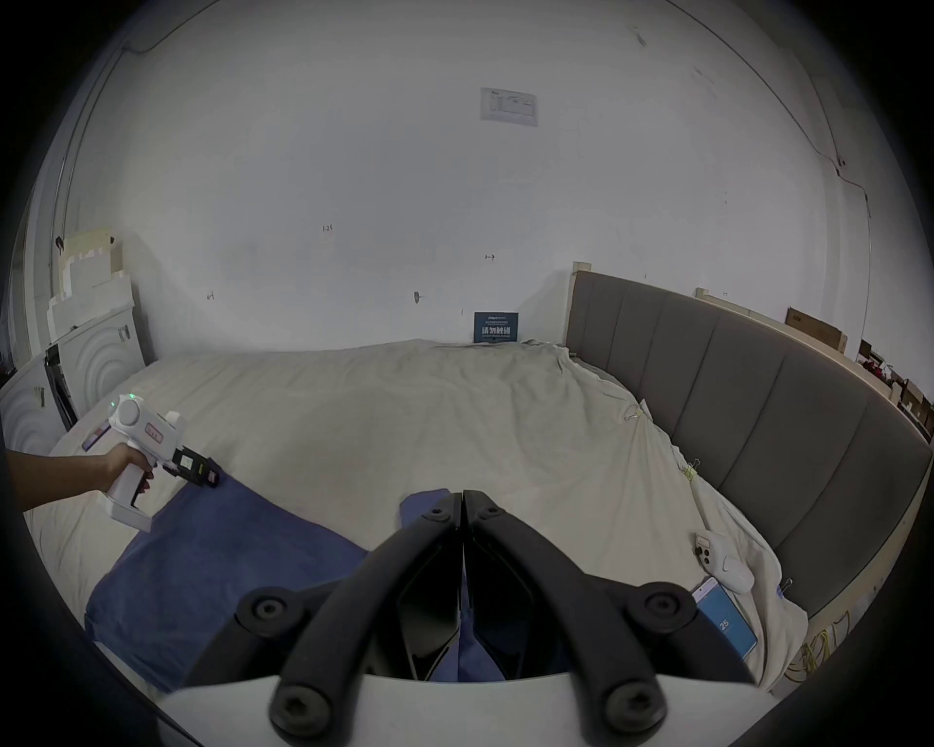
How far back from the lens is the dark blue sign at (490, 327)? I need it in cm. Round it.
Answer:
Approximately 109 centimetres.
